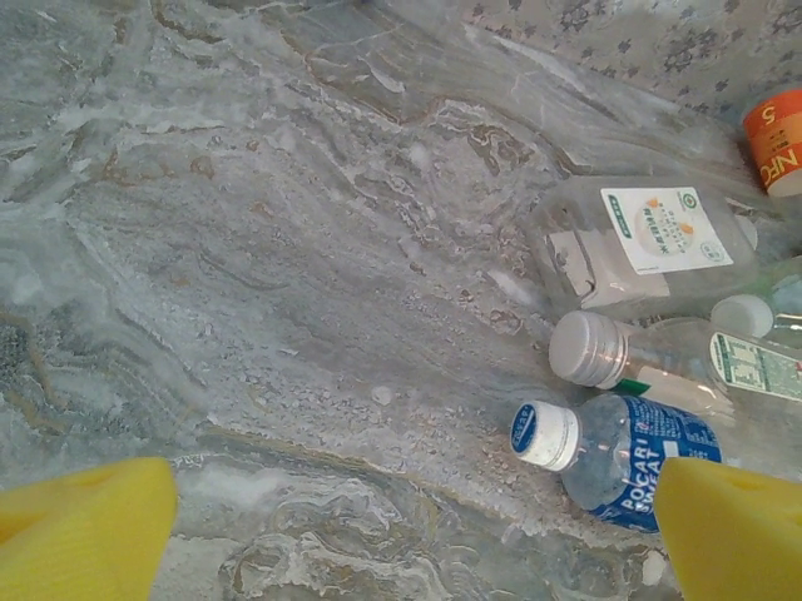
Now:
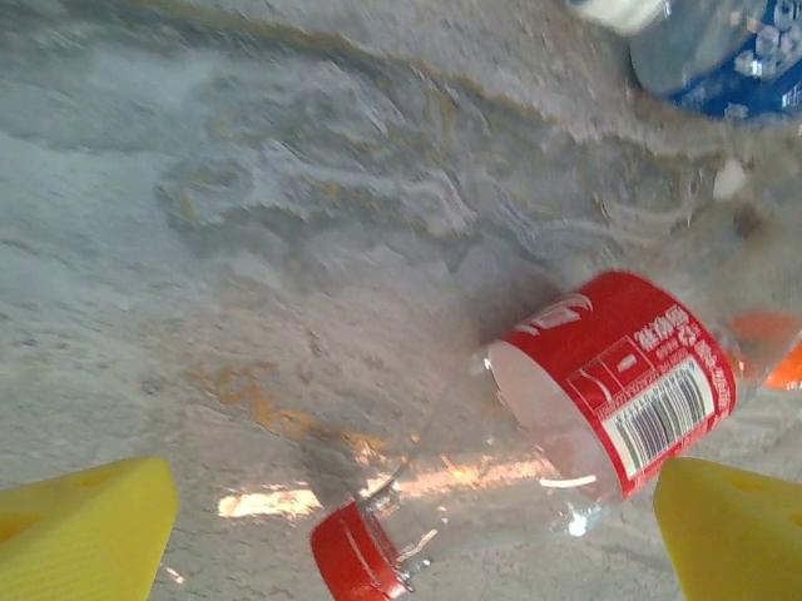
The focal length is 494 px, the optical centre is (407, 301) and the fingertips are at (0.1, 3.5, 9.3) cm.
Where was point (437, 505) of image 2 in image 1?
out of view
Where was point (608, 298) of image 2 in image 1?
out of view
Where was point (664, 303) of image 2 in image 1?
out of view
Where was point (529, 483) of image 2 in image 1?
out of view
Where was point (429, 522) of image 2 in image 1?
out of view
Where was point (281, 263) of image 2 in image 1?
out of view
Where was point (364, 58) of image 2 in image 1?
[378, 475]
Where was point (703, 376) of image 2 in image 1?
out of view
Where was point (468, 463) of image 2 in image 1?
out of view
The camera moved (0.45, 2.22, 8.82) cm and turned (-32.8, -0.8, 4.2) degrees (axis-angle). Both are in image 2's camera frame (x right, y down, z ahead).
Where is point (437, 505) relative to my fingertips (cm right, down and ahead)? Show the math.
In image 1: out of view, so can't triangulate
Estimated depth ≈ 15.5 cm
Right of the camera = (x - centre x) × depth / focal length = (437 - 407) × 15.5 / 494 = 0.9 cm
Down from the camera = (y - centre y) × depth / focal length = (505 - 301) × 15.5 / 494 = 6.4 cm
From the fingertips = (right, down, depth) - fingertips = (0.9, 6.4, 15.5) - (0.1, 3.5, 9.3) = (0.8, 2.9, 6.2) cm
Would the fingertips close on that exact spot? no
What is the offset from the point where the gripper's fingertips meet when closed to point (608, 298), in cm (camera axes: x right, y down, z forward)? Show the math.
In image 1: out of view, so can't triangulate
Estimated depth ≈ 14.9 cm
Right of the camera = (x - centre x) × depth / focal length = (608 - 407) × 14.9 / 494 = 6.1 cm
Down from the camera = (y - centre y) × depth / focal length = (298 - 301) × 14.9 / 494 = -0.1 cm
From the fingertips = (right, down, depth) - fingertips = (6.1, -0.1, 14.9) - (0.1, 3.5, 9.3) = (6.0, -3.6, 5.6) cm
Would the fingertips close on that exact spot? no
